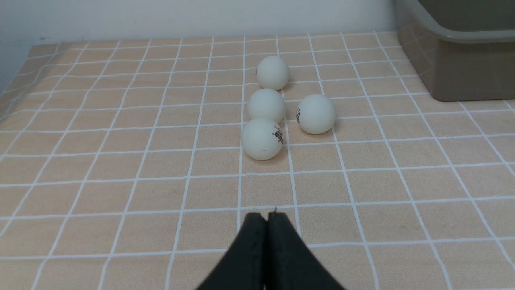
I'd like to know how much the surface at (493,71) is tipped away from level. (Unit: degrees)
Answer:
77 deg.
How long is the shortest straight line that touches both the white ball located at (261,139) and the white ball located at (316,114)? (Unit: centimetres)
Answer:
3.6 cm.
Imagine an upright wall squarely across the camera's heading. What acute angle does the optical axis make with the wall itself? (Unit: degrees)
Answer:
50 deg.
